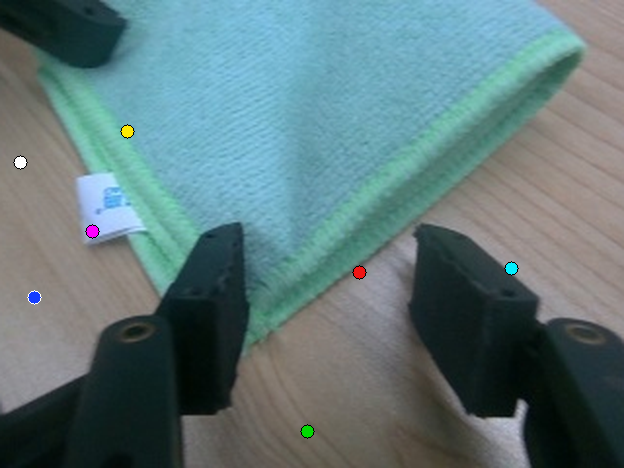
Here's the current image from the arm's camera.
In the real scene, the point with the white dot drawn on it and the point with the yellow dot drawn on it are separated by 40 millimetres, point to point.
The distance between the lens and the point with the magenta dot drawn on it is 120 millimetres.
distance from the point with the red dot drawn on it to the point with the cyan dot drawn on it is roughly 39 millimetres
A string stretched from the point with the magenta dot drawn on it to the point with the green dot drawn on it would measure 81 millimetres.
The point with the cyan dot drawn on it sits 113 millimetres from the camera.
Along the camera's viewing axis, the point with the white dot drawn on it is 139 millimetres out.
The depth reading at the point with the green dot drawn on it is 101 millimetres.
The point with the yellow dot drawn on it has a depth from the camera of 135 millimetres.
